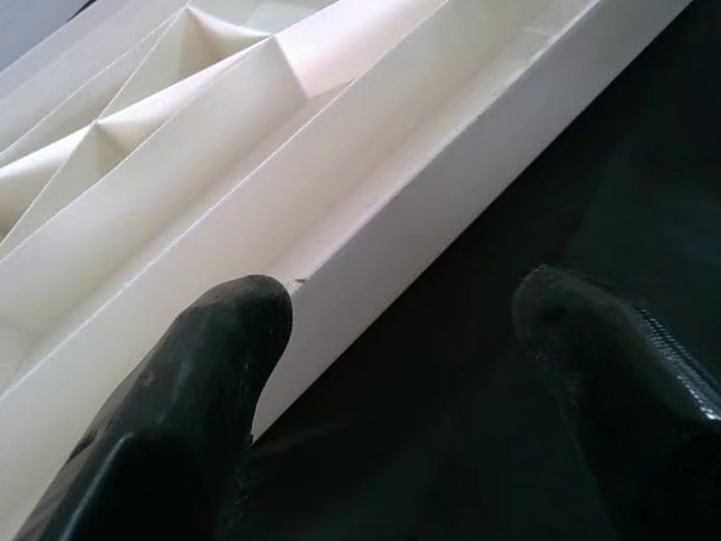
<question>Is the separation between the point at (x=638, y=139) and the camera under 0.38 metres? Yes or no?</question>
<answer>yes</answer>
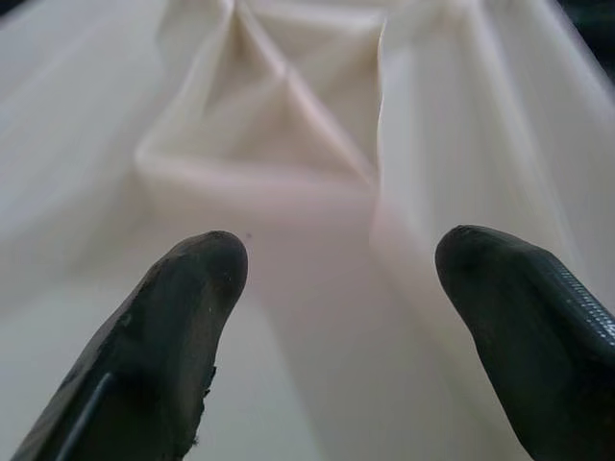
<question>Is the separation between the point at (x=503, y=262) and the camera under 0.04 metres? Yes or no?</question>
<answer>no</answer>
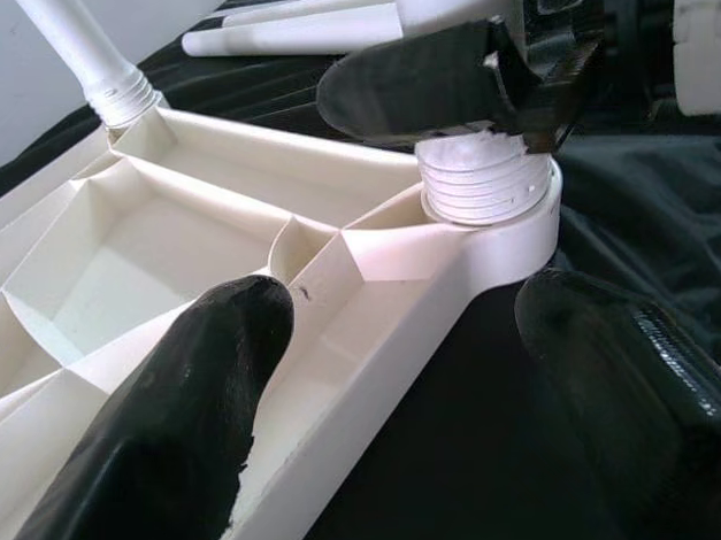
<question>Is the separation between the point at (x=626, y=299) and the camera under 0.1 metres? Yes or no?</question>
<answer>yes</answer>
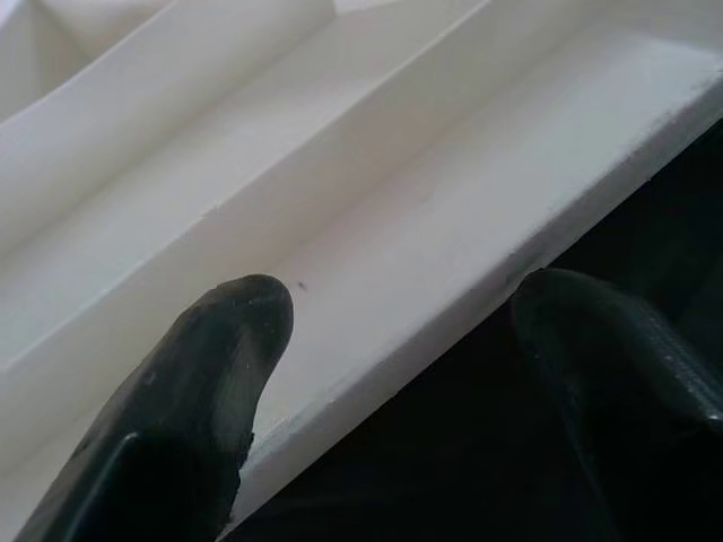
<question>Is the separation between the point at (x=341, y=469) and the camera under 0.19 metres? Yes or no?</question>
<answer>yes</answer>
